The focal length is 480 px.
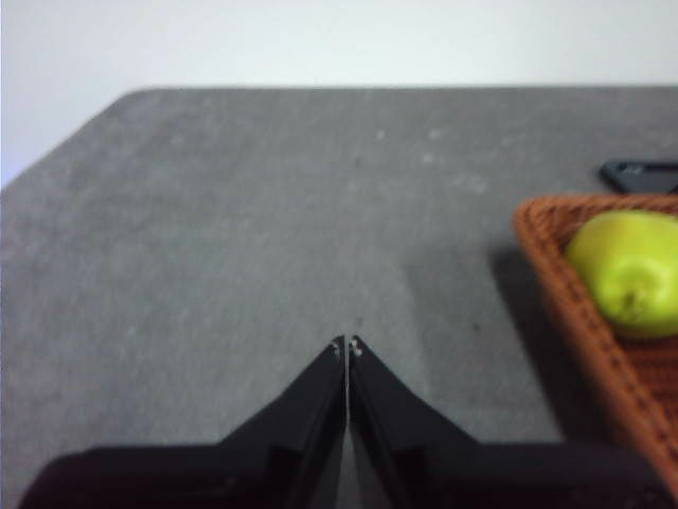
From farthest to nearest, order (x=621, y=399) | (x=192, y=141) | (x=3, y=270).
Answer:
(x=192, y=141) > (x=3, y=270) > (x=621, y=399)

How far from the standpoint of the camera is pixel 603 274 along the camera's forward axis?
0.793 ft

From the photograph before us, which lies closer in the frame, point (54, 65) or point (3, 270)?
point (3, 270)

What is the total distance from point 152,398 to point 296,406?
0.201 metres

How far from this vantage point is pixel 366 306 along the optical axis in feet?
1.049

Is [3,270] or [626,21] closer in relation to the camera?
[3,270]

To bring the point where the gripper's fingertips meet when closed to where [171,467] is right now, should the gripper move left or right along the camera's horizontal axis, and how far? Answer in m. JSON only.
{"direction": "left", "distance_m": 0.020}

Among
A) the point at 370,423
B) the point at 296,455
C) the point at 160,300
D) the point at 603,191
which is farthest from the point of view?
the point at 603,191

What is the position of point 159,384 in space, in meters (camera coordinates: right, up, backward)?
(-0.104, -0.072, -0.269)

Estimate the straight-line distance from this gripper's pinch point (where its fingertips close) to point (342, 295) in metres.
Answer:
0.197

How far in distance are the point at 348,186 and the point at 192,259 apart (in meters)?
0.169

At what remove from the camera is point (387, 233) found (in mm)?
394

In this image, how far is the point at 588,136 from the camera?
56.4cm

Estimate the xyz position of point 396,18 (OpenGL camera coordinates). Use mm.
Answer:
(71, 339, -692)

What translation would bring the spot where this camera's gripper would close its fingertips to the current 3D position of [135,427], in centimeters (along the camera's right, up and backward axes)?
(-10.8, -6.1, -11.3)

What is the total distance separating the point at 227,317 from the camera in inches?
12.32

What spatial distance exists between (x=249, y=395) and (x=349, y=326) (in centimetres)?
7.6

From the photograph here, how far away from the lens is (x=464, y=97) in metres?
0.686

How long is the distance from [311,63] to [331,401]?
2.293 ft

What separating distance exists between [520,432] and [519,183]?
11.20 inches

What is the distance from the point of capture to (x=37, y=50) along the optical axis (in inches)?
26.79

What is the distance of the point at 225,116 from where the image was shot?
0.628 meters

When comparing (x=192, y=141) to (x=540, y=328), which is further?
(x=192, y=141)

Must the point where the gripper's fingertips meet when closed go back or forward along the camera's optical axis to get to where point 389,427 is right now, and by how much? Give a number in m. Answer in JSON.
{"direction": "back", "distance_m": 0.049}

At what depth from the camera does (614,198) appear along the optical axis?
1.023 feet

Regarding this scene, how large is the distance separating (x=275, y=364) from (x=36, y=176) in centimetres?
36.7

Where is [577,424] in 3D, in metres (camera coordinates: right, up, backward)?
(0.117, -0.086, -0.246)
